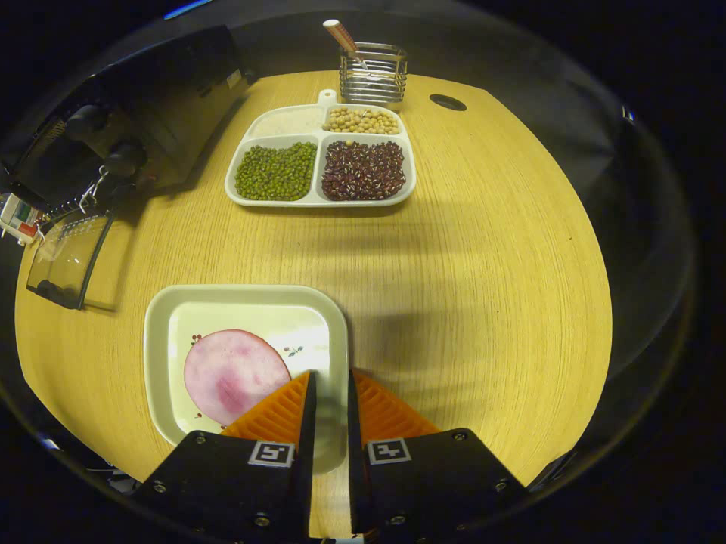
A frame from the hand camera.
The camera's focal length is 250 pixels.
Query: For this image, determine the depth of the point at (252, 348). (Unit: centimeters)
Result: 14.1 cm.
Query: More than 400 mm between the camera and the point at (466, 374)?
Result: No.
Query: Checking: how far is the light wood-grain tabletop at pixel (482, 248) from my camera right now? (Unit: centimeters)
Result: 17.5 cm.
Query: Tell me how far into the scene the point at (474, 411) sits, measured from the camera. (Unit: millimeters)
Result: 137 mm.
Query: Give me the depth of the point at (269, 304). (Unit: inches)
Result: 6.0 in.
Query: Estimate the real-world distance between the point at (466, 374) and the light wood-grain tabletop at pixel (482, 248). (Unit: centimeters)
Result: 10.6 cm.
